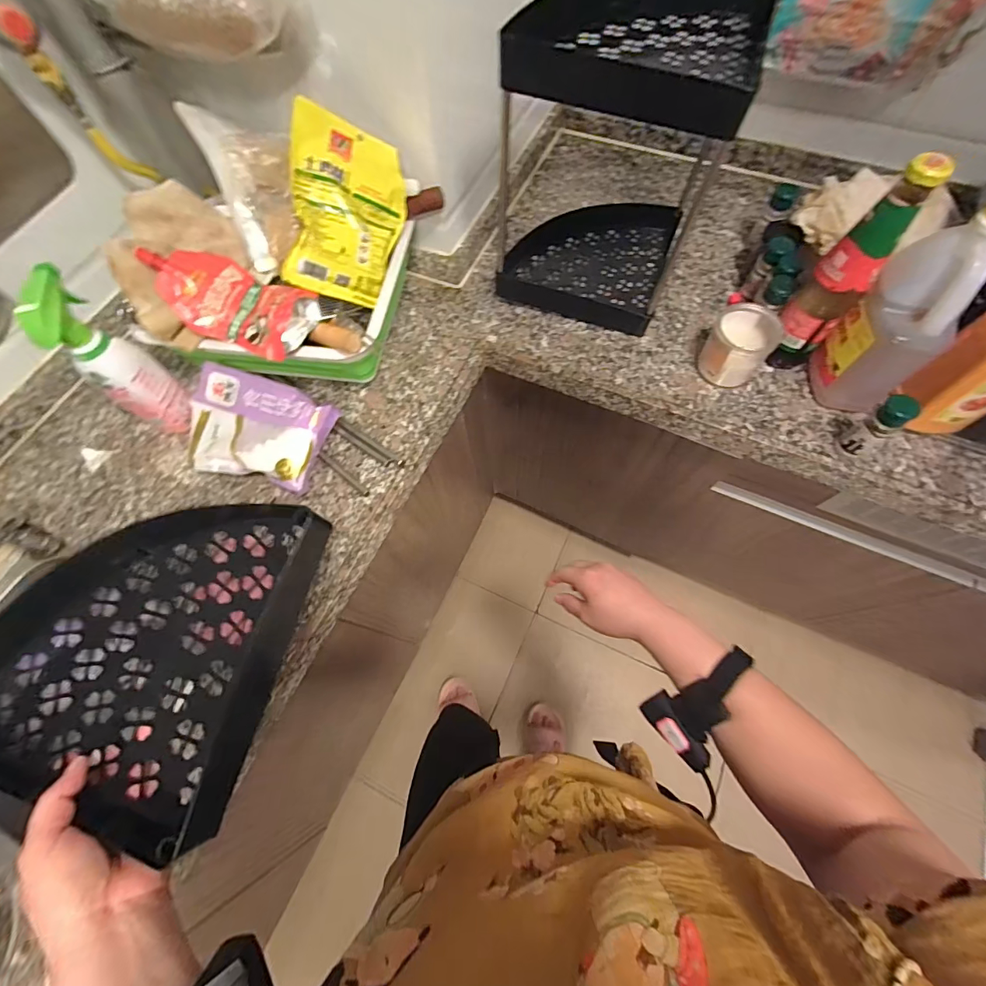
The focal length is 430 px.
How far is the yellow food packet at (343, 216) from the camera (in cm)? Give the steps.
Edge pixels: (298, 96), (373, 308)
Actual span ≈ 29.7 cm
Span in pixels = sqrt((373 - 298)^2 + (308 - 96)^2) = 225 px
Distance from the camera = focal length * actual span / span in pixels = 430 * 29.7 / 225 = 56.8 cm
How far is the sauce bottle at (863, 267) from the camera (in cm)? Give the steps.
Edge pixels: (947, 154), (767, 364)
Actual span ≈ 34.6 cm
Span in pixels = sqrt((947 - 767)^2 + (364 - 154)^2) = 277 px
Distance from the camera = focal length * actual span / span in pixels = 430 * 34.6 / 277 = 53.7 cm
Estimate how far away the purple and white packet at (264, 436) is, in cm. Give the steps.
Edge pixels: (190, 400), (327, 438)
Actual span ≈ 20.3 cm
Span in pixels = sqrt((327 - 190)^2 + (438 - 400)^2) = 142 px
Distance from the camera = focal length * actual span / span in pixels = 430 * 20.3 / 142 = 61.5 cm
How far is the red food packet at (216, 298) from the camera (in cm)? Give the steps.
Edge pixels: (134, 251), (313, 330)
Actual span ≈ 25.0 cm
Span in pixels = sqrt((313 - 134)^2 + (330 - 251)^2) = 196 px
Distance from the camera = focal length * actual span / span in pixels = 430 * 25.0 / 196 = 54.8 cm
